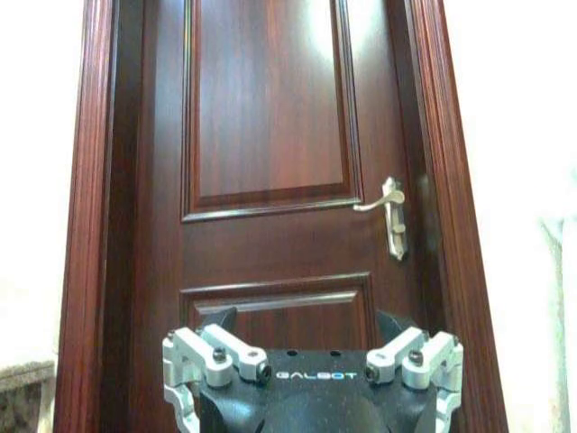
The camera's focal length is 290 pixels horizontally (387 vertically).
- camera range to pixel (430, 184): 62 cm
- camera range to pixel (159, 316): 69 cm
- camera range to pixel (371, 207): 67 cm
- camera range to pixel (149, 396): 66 cm
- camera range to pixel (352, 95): 76 cm
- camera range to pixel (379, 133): 74 cm
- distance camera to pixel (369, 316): 68 cm
